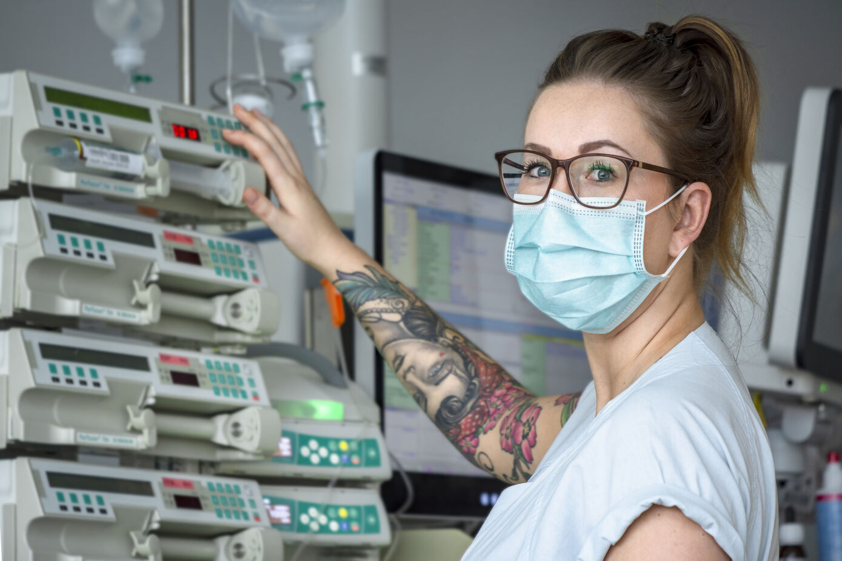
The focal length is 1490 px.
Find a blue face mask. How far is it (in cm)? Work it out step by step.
Pixel: (581, 259)
Edges: (508, 232), (653, 286)
Apparent span = √((653 - 508)² + (286 - 232)²) = 155 px
Physical span ≈ 11.6 cm
Distance from the camera = focal length · physical span / apparent span = 1490 · 11.6 / 155 = 111.5 cm
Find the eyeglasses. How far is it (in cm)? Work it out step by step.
Pixel: (577, 171)
Edges: (499, 171), (690, 180)
Apparent span = √((690 - 499)² + (180 - 171)²) = 191 px
Physical span ≈ 14.1 cm
Distance from the camera = focal length · physical span / apparent span = 1490 · 14.1 / 191 = 110.0 cm
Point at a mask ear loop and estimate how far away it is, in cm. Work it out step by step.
Pixel: (685, 248)
Edges: (668, 275), (669, 197)
Apparent span = √((669 - 668)² + (275 - 197)²) = 78 px
Physical span ≈ 5.8 cm
Distance from the camera = focal length · physical span / apparent span = 1490 · 5.8 / 78 = 110.8 cm
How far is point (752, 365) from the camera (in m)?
1.679
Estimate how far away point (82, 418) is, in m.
1.267
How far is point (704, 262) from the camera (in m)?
1.145
